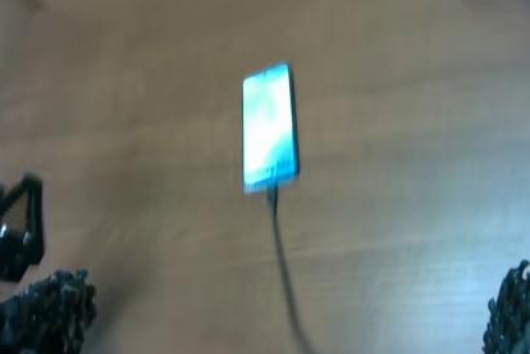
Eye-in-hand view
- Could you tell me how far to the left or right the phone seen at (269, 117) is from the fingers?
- Best guess: 0.037 metres left.
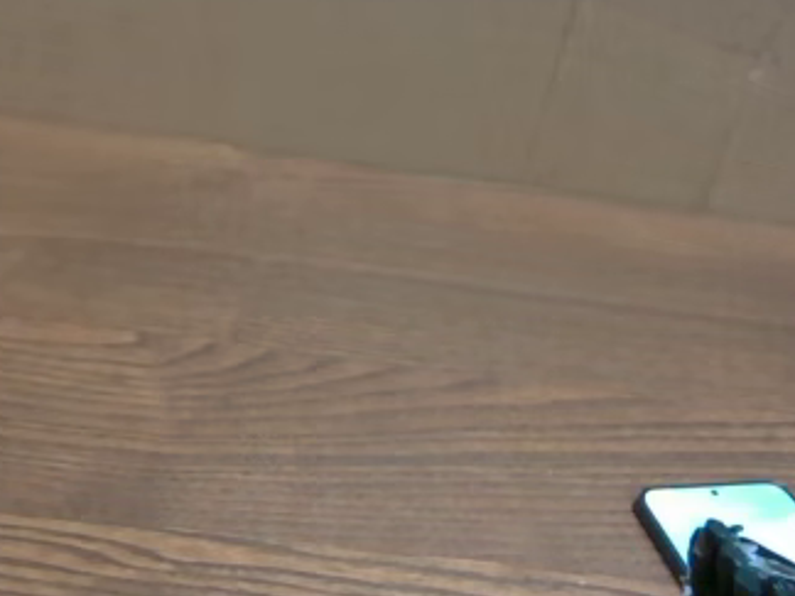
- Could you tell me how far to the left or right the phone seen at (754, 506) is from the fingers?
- Best guess: 0.191 metres right.
